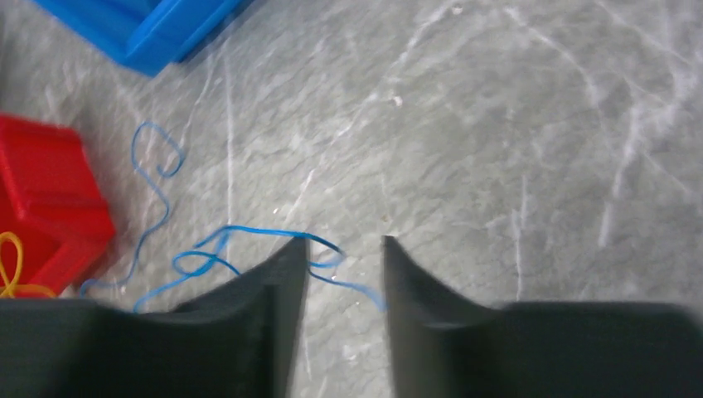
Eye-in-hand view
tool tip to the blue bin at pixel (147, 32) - 26.5 cm
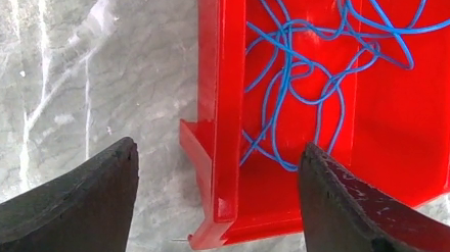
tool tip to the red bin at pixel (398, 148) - 12.9 cm
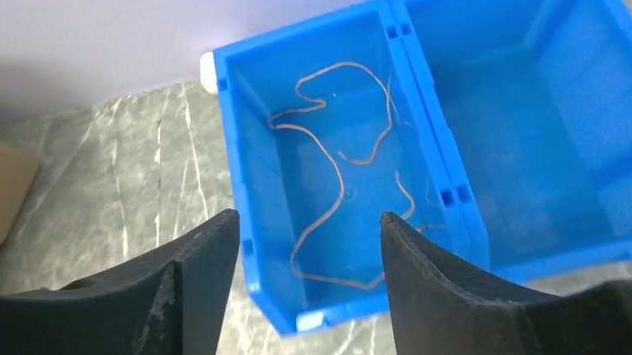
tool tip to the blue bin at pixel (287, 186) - 23.5 cm
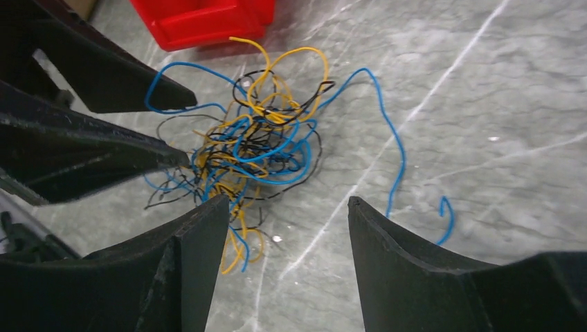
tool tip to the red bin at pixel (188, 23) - 20.3 cm
